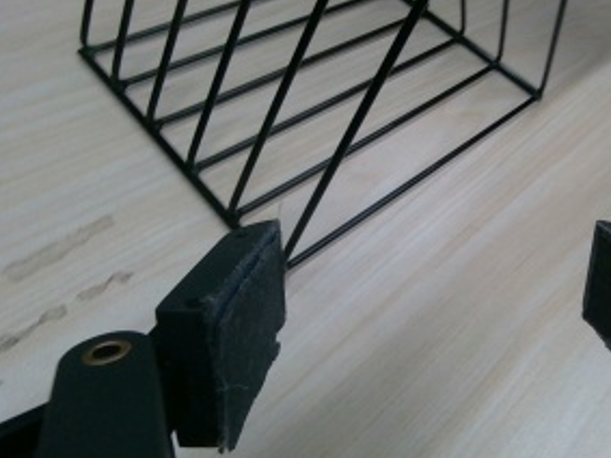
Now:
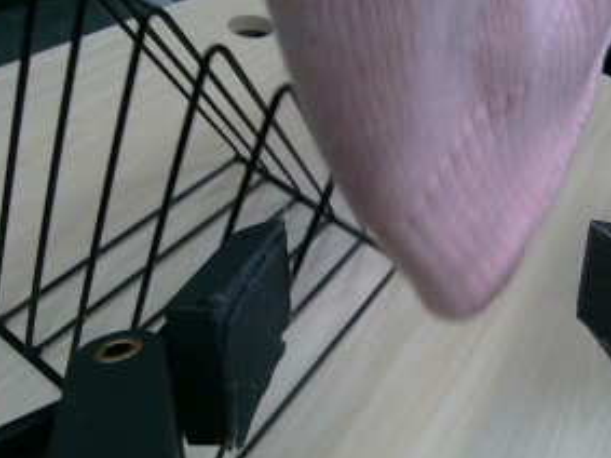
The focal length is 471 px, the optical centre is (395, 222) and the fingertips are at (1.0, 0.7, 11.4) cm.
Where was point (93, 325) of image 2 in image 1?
[174, 84]
